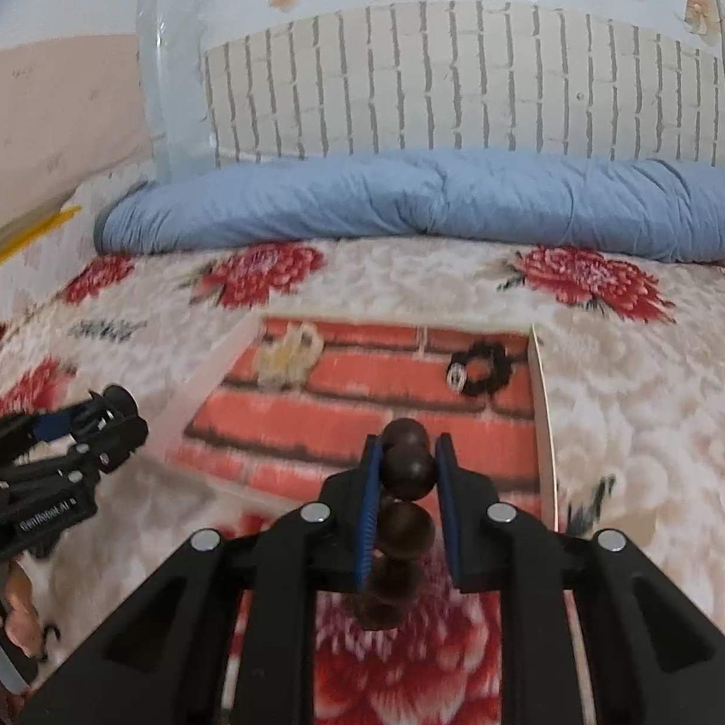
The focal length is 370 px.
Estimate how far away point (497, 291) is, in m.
0.497
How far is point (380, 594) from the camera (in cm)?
10.0
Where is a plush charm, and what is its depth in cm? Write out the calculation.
Pixel: (285, 362)
Edges: (257, 384), (320, 335)
Size in the image = √((320 - 257)² + (384 - 335)²) = 80 px
Actual size ≈ 8.4 cm
Depth = focal length × actual size / size in the image = 370 × 8.4 / 80 = 38.9 cm
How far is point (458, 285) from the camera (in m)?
0.518
